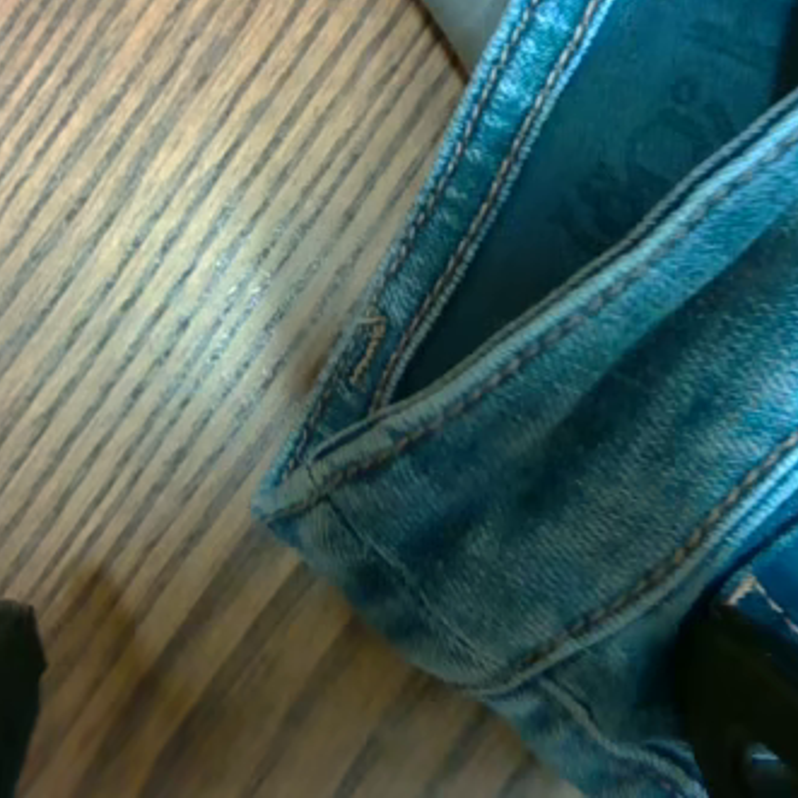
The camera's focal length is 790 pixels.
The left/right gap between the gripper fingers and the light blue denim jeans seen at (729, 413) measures 3.6 cm to the right.
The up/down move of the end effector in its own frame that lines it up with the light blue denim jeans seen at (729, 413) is 3.5 cm up.
